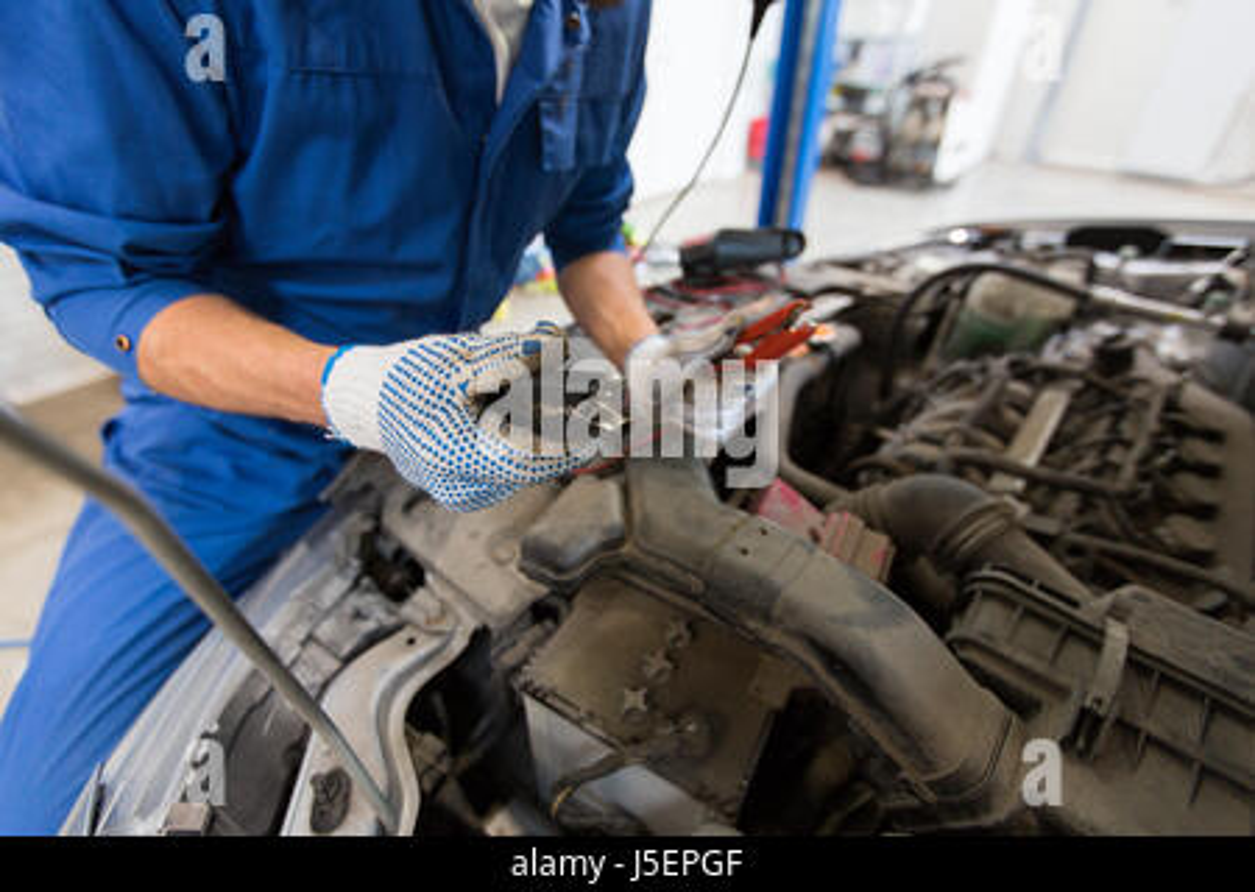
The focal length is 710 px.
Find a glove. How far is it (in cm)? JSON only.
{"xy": [439, 413], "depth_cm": 46.1}
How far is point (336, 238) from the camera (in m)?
0.625
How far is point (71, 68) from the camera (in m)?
0.489
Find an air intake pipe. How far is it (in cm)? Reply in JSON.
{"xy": [807, 628], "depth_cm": 48.0}
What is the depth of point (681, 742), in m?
0.496
